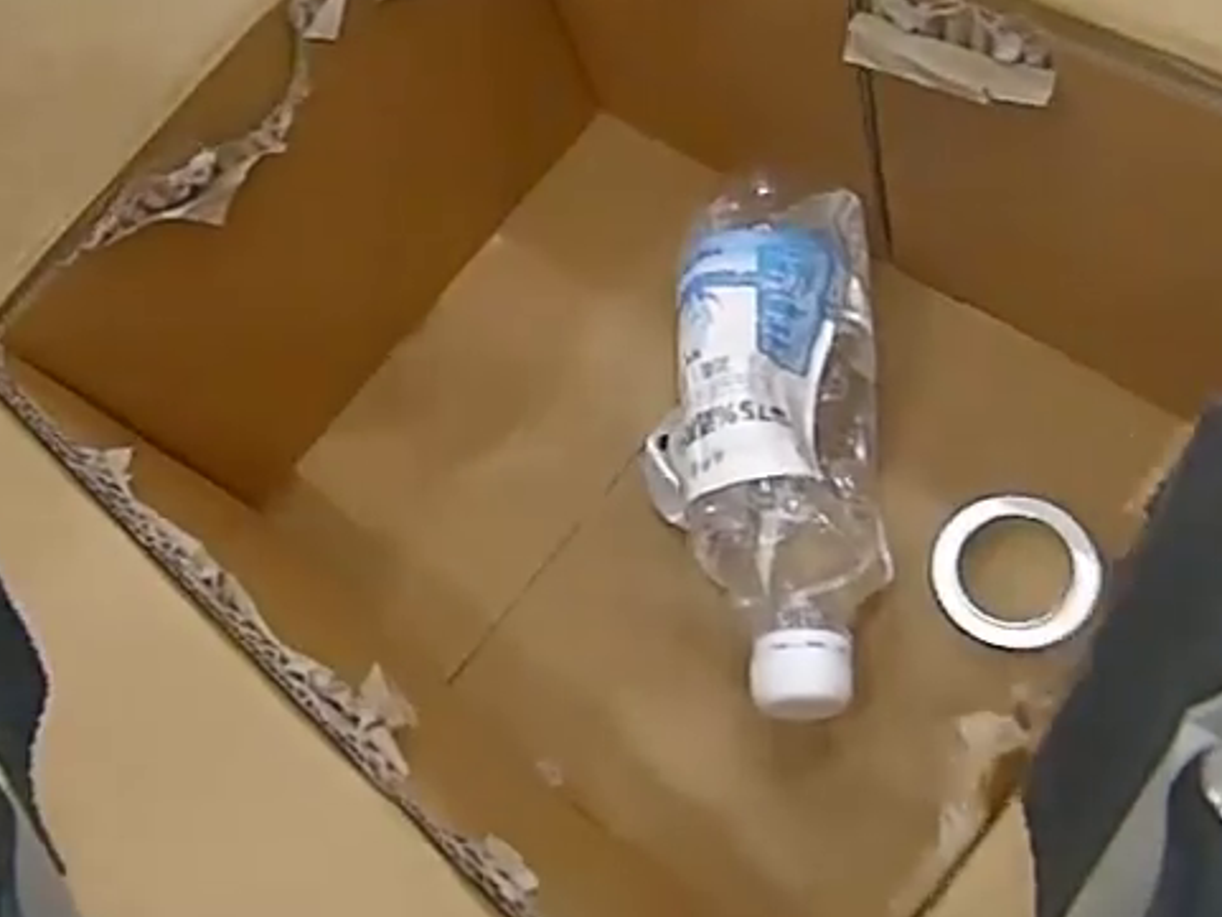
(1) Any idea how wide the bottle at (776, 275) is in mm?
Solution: 65
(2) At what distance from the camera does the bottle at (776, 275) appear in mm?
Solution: 395
